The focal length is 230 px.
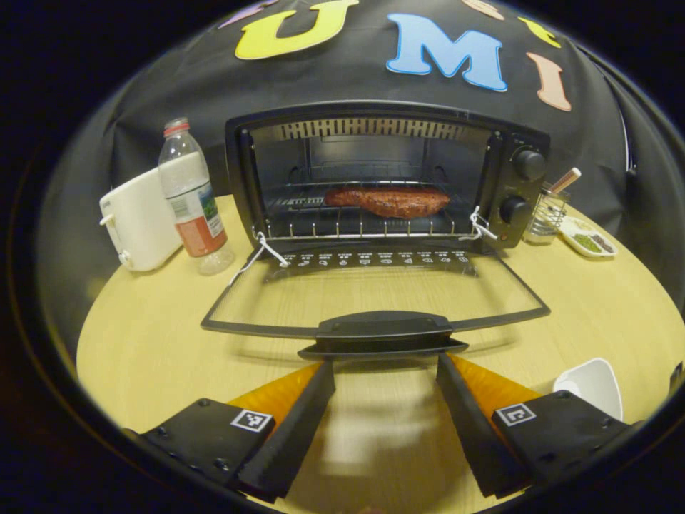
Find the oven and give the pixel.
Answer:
[387, 175]

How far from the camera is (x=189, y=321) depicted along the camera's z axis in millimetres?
221

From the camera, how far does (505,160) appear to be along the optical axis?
0.581 feet

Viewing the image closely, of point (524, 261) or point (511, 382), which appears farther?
point (524, 261)

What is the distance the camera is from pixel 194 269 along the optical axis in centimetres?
31.3

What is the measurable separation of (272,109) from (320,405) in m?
0.27

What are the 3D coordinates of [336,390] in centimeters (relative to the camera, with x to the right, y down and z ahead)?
(-0.9, 11.6, 14.8)

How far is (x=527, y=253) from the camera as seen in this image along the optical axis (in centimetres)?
26.7

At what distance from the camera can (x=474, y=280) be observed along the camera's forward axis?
0.765 ft

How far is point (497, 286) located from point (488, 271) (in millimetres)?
30

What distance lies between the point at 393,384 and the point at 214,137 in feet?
2.29

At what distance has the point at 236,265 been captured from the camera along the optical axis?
1.011 ft

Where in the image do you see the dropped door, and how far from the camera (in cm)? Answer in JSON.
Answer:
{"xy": [377, 296], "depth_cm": 23.3}

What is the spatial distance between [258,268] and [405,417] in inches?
9.99

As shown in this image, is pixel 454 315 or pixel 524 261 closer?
pixel 454 315

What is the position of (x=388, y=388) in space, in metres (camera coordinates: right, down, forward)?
(0.031, 0.114, 0.144)

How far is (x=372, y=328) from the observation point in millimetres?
138

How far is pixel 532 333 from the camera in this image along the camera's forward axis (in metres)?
0.16

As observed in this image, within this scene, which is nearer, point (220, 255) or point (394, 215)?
point (394, 215)
